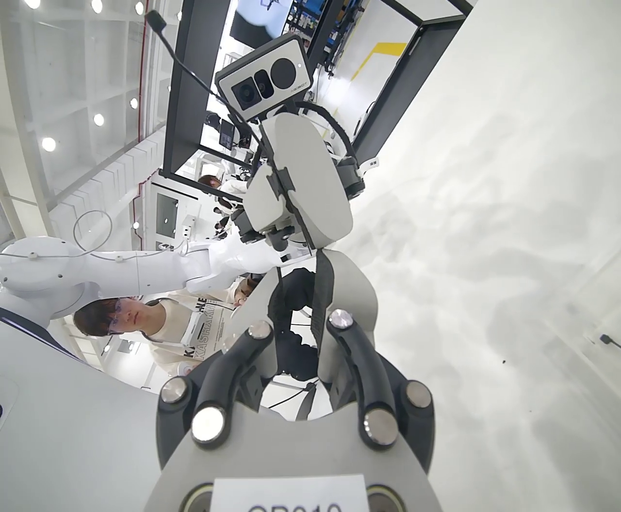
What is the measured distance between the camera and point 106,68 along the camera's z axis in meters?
2.708

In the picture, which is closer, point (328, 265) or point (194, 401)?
point (194, 401)

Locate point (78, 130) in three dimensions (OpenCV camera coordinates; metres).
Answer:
(-2.763, -1.565, 2.651)

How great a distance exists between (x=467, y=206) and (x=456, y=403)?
172mm

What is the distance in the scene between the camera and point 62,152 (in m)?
2.536

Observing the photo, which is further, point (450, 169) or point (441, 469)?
point (450, 169)

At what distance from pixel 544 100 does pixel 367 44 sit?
3.233 metres

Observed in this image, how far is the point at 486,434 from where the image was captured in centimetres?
15.3

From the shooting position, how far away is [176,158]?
69.9 centimetres

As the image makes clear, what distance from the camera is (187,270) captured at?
1.443 feet

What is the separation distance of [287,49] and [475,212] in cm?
20.3

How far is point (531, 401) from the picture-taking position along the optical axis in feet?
0.445

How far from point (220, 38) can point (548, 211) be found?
3.243 ft

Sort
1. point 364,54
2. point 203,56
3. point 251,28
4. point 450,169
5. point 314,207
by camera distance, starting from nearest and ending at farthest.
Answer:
point 314,207
point 450,169
point 203,56
point 364,54
point 251,28

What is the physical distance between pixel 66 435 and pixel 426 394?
0.399m

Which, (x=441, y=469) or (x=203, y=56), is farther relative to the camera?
(x=203, y=56)

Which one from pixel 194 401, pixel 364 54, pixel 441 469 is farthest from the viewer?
pixel 364 54

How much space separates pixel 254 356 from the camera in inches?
2.94

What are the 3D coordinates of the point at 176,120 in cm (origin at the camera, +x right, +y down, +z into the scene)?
(-35.1, -37.6, 62.1)

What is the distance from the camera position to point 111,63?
108.56 inches

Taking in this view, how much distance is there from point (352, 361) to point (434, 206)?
242 mm

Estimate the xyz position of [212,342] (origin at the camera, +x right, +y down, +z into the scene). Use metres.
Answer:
(-0.335, 0.312, 0.857)

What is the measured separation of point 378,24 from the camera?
2292 millimetres
